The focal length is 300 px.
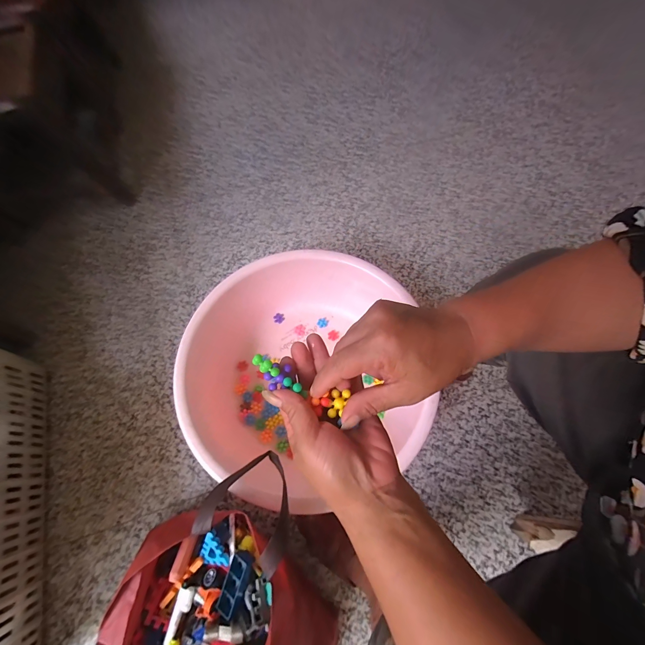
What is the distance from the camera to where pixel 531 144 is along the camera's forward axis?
100.9 cm

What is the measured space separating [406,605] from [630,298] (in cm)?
27.7

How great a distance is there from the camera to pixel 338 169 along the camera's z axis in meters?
0.99

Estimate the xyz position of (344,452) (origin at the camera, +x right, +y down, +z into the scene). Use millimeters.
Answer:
(16, 94, 215)

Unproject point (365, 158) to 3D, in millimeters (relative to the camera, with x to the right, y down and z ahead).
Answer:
(146, -554, 1007)

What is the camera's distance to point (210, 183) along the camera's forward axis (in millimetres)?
982

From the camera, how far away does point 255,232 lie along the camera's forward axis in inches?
35.27

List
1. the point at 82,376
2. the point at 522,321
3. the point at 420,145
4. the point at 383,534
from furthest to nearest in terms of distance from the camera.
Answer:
the point at 420,145 > the point at 82,376 > the point at 522,321 > the point at 383,534

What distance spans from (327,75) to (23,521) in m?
1.64

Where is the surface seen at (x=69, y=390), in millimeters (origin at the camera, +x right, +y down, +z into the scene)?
(-625, 167, 735)

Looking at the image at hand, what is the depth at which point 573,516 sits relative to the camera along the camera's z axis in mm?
618

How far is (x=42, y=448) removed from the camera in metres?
0.64

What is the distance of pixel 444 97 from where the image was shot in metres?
1.12

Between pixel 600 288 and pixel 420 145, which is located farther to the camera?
pixel 420 145

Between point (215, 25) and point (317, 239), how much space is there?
1.37 m

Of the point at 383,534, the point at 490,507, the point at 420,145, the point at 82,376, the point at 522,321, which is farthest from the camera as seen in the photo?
the point at 420,145

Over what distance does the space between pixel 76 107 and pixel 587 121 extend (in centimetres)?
167.8

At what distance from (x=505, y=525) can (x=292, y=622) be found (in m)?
0.47

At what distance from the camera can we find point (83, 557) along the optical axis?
60.6 cm

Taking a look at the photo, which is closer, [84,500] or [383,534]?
[383,534]

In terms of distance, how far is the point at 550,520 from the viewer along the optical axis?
495 millimetres

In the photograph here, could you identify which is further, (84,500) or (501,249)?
(501,249)

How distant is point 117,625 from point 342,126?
134.0 centimetres
